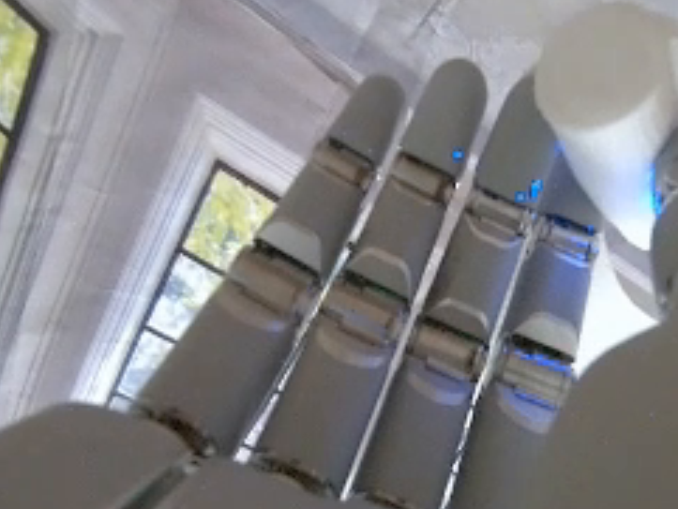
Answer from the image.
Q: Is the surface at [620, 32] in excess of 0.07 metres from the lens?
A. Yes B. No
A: A.
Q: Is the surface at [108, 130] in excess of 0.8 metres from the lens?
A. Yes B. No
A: B.
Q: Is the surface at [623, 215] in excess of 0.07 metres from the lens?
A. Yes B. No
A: A.
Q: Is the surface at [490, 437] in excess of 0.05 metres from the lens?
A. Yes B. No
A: A.
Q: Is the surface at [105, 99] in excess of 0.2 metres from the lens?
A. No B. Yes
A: B.
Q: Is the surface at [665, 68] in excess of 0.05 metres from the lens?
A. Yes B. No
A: A.
